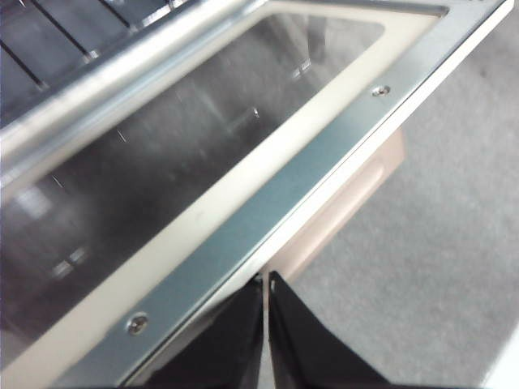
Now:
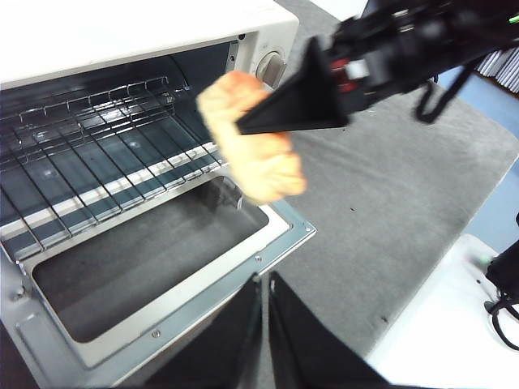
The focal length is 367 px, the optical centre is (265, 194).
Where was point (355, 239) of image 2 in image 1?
[493, 134]
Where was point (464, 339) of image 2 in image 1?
out of view
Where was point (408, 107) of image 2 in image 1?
out of view
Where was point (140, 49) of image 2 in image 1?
out of view
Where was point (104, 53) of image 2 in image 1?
out of view
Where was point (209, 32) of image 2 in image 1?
out of view
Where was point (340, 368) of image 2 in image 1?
on the gripper
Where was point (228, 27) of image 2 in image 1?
out of view
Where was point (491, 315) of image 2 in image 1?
out of view
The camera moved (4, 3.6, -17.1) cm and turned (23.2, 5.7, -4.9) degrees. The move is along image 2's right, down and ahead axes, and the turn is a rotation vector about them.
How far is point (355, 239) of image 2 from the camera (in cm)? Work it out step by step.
In image 1: (493, 134)
Lens distortion: small
With the camera's turn undone = (493, 134) rotated by (-23.2, -5.7, 4.9) degrees = (448, 302)
Shift in x = 448 - 355 = 93 px
Pixels from centre = 448 - 265 = 183 px
Depth = (focal length * move right - pixels from centre * move ahead) / shift = (367 * 4 - 183 * (-17.1)) / 93 = (1468 - (-3129.3)) / 93 = 4597.3 / 93 = 49.4 cm
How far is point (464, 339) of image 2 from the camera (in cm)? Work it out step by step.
In image 1: out of view, so can't triangulate
Estimated depth ≈ 43.7 cm
